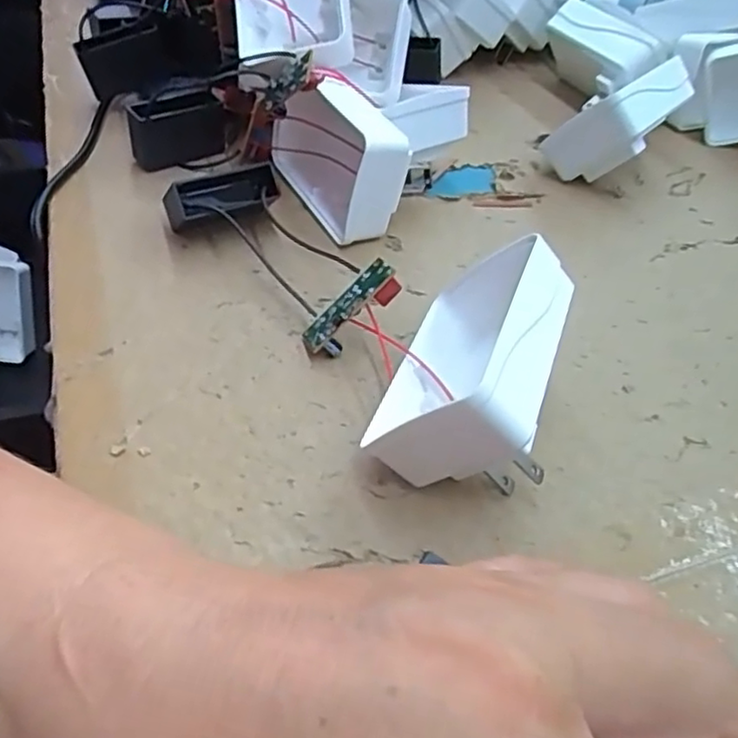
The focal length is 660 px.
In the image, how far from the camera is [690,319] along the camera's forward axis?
0.971ft

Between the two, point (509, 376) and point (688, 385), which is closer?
point (509, 376)

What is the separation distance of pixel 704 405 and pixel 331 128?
0.665 ft

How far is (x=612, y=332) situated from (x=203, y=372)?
0.17 m

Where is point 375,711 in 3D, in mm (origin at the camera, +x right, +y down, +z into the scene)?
(1, 48, 92)

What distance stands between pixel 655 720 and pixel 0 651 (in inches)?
4.37

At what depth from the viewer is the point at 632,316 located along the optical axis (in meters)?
0.30

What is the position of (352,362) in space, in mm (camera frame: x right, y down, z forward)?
(-7, -3, 261)

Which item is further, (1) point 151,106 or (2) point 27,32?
(2) point 27,32

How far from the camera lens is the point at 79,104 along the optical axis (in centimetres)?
40.6

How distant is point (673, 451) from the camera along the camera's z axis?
0.795 ft

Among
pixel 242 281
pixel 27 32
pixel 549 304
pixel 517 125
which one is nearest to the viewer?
pixel 549 304

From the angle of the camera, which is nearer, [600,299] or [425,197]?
[600,299]

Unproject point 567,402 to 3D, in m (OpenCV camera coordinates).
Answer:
(0.077, 0.013, 0.257)

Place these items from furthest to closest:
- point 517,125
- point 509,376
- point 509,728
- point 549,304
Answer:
point 517,125 > point 549,304 > point 509,376 > point 509,728

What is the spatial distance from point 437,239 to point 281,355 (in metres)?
0.11

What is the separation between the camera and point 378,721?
9.1cm

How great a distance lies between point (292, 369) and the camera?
0.26m

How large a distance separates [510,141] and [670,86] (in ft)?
0.30

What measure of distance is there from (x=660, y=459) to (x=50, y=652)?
0.676 feet

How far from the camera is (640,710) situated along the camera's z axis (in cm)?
11.1

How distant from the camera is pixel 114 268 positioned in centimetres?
29.3

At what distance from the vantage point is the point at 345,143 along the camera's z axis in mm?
313
